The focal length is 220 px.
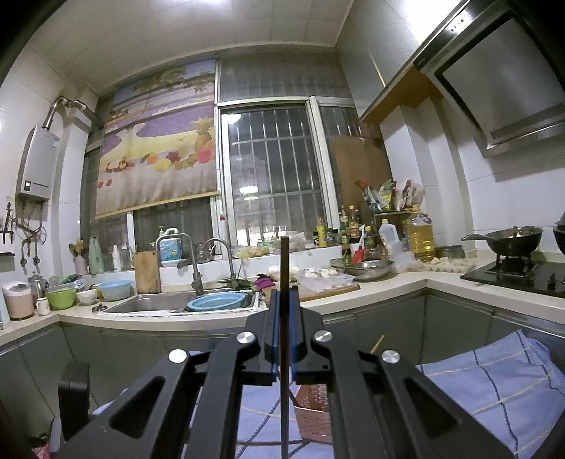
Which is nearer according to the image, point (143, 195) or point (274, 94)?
point (143, 195)

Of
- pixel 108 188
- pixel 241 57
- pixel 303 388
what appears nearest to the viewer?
pixel 303 388

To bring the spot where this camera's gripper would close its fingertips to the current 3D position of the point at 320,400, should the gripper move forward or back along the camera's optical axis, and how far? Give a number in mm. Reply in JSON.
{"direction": "forward", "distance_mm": 211}

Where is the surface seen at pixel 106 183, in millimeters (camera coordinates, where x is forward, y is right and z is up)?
(1199, -1359, 443)

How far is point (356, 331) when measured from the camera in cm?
75.9

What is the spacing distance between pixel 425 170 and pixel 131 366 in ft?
6.16

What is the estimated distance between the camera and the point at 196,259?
1.11 metres

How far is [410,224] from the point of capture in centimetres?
101.6

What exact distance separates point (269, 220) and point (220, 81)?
4.048 ft

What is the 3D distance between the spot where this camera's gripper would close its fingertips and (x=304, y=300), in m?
0.71

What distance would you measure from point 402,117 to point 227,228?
1.35 m

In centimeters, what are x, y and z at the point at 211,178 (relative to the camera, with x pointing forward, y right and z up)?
(131.2, -47.0, 41.0)

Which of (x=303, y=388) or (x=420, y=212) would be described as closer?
(x=303, y=388)

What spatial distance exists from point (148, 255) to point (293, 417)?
1246 millimetres

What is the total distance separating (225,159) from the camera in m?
1.36

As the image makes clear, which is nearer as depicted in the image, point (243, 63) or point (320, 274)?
point (320, 274)

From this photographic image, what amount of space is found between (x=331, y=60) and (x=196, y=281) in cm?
212.3

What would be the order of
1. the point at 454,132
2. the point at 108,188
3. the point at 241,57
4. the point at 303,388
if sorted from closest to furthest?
the point at 303,388 < the point at 454,132 < the point at 108,188 < the point at 241,57

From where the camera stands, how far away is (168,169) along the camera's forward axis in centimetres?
127.2

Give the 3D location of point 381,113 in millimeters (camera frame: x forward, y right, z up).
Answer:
(1189, 664, 877)

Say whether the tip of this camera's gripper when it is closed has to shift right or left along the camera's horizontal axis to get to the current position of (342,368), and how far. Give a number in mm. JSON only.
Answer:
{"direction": "right", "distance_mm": 18}

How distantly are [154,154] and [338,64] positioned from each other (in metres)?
1.74

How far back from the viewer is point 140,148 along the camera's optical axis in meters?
1.24

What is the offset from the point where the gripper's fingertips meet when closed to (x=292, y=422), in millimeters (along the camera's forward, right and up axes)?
(189, 15, -319)

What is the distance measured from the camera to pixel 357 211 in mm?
1357

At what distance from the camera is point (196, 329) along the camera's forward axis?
0.70 m

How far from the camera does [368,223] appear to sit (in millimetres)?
1247
